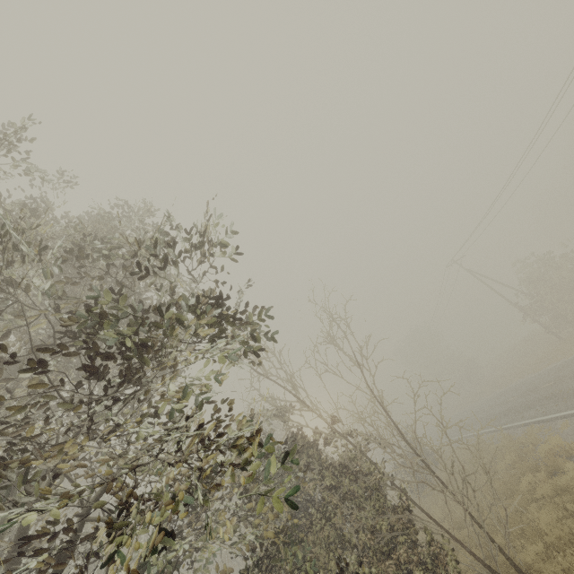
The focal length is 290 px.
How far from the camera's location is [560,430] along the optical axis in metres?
12.6

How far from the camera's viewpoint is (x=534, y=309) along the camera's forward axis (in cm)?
2728

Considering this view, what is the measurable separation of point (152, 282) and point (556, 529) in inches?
428

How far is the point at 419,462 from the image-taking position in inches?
828

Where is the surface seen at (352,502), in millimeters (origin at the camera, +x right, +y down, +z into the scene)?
(1899, 6300, 8383)

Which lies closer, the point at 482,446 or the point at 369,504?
the point at 369,504

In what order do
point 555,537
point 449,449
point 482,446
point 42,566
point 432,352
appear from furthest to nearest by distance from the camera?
point 432,352, point 449,449, point 482,446, point 555,537, point 42,566

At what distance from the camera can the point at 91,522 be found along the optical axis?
4.43 meters

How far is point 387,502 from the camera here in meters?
8.32

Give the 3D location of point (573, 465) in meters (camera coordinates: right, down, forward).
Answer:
(9.13, 5.70, 9.14)

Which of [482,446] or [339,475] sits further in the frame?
[482,446]

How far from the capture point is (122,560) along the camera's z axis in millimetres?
2355

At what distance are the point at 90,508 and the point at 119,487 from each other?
2528 mm

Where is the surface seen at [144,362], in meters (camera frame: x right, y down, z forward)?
(-1.71, 0.91, 3.46)

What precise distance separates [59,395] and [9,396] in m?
1.29

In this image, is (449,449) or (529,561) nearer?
(529,561)

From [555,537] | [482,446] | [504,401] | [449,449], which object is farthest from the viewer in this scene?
[449,449]

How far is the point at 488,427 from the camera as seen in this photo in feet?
71.1

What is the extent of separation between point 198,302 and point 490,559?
1269 centimetres

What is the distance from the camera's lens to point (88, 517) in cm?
437
